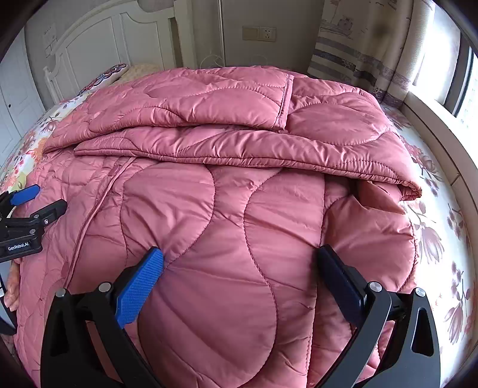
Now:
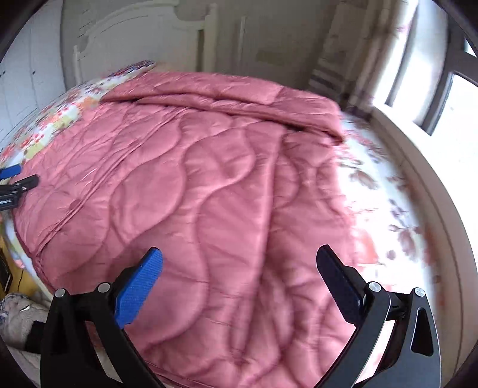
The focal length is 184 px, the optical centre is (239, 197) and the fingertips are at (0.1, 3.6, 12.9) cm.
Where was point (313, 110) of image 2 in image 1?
[366, 131]
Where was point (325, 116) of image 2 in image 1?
[388, 145]
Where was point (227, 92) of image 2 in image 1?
[200, 112]
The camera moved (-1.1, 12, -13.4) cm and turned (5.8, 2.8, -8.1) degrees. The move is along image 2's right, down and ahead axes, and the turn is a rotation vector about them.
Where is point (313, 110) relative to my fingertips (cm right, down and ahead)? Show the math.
Match in image 1: (366, 131)
Lens distortion: too large to triangulate
Estimated depth ≈ 26.9 cm
Right of the camera ≈ 12.4 cm
Down from the camera ≈ -14.8 cm
Offset = (right, down, depth) − fingertips = (12.4, -14.8, 26.9) − (0.1, 3.6, 12.9) = (12.3, -18.4, 14.0) cm
If I closed now, would that point be between the fingertips? no
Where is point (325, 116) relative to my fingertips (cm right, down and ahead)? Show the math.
Match in image 1: (388, 145)
Lens distortion: too large to triangulate
Estimated depth ≈ 25.8 cm
Right of the camera ≈ 14.1 cm
Down from the camera ≈ -13.3 cm
Offset = (right, down, depth) − fingertips = (14.1, -13.3, 25.8) − (0.1, 3.6, 12.9) = (14.0, -16.9, 12.9) cm
If I closed now, would that point be between the fingertips? no
